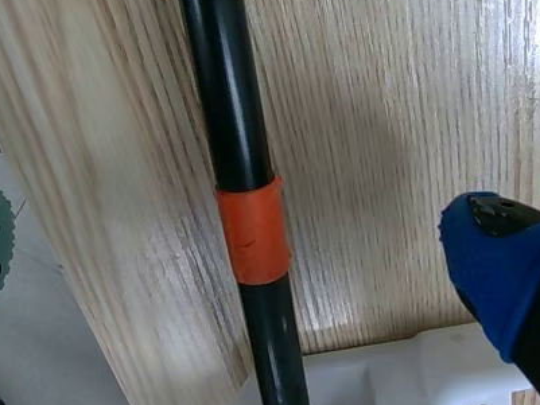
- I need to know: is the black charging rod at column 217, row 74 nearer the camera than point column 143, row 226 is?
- Yes
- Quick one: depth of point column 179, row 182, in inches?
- 5.1 inches
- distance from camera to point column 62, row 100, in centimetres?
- 12.0 centimetres
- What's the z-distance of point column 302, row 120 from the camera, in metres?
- 0.122 metres
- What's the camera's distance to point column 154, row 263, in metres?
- 0.142 metres
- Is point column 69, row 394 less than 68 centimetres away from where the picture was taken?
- No
